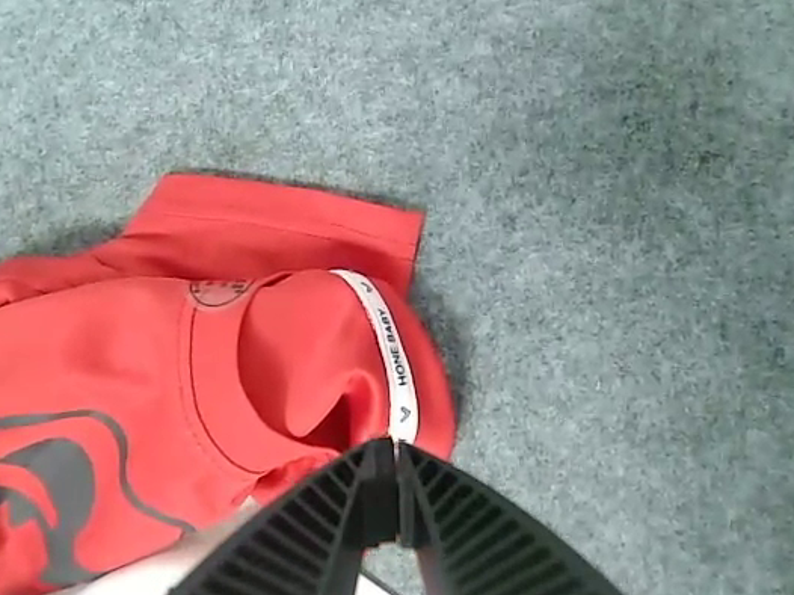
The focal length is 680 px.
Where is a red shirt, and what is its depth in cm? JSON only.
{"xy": [124, 367], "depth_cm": 21.8}
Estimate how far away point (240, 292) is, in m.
0.226
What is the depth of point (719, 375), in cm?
24.3
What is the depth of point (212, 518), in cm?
22.8
